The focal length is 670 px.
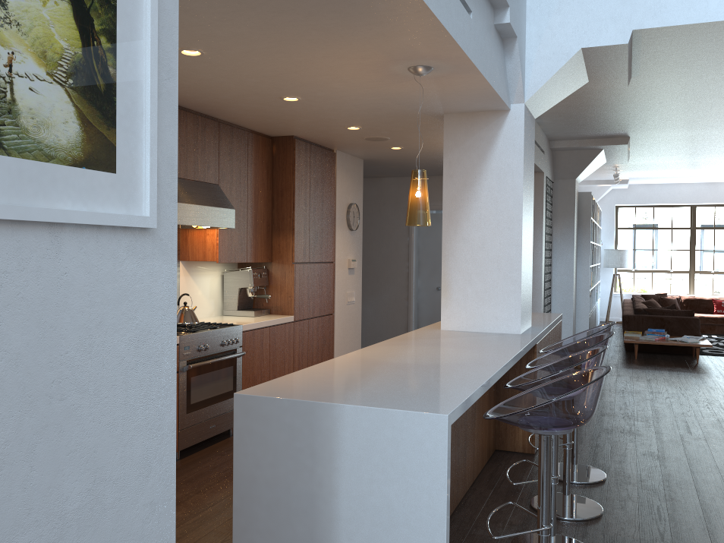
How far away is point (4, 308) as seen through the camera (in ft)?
3.12

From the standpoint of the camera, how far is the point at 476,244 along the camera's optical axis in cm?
503

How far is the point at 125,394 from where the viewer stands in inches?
46.6

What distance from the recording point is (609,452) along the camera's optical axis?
16.2 feet

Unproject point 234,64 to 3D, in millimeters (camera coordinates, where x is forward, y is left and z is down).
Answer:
(3821, 723, -1174)

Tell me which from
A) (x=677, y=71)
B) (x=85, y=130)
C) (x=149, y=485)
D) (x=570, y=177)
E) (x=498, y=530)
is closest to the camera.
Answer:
(x=85, y=130)

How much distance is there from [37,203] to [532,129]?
4.78 m

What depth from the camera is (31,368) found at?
99 centimetres

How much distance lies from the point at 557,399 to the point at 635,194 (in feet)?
43.8

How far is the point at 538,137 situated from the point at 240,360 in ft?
15.4

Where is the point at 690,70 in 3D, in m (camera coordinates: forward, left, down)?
(5.58, -2.74, -1.67)

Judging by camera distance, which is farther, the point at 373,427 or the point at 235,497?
the point at 235,497

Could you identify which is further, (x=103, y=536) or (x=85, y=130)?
(x=103, y=536)

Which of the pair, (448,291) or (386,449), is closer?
(386,449)

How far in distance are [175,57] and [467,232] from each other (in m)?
3.94

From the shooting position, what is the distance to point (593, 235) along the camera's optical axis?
11412 millimetres

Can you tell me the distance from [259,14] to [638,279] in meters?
13.6

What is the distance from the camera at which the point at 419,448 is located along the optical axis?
8.12 feet

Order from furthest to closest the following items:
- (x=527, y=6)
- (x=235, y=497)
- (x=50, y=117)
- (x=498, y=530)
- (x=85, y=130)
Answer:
(x=527, y=6), (x=498, y=530), (x=235, y=497), (x=85, y=130), (x=50, y=117)

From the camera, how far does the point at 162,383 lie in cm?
128

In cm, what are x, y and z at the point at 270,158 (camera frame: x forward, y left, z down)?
(614, 84, -103)

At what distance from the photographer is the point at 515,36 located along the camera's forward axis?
14.8ft

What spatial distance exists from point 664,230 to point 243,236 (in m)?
11.7
